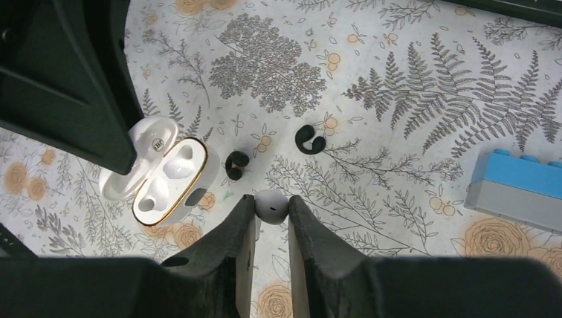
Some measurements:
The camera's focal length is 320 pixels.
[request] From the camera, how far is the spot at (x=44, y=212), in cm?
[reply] 36.1
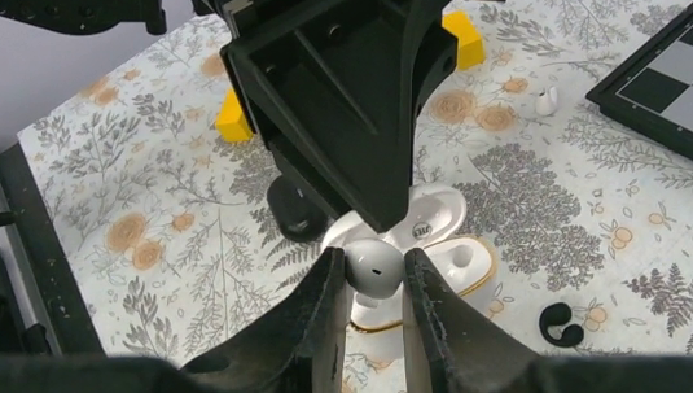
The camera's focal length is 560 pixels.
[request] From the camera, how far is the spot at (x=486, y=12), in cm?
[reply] 53.3
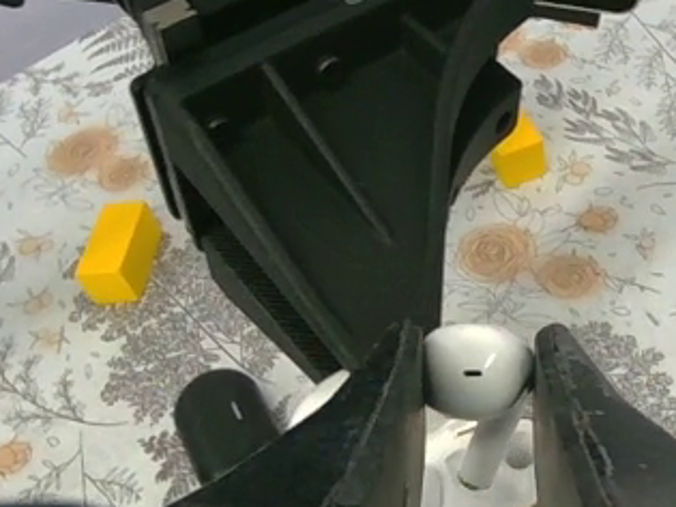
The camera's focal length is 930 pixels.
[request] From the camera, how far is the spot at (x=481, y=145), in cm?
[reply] 25.8
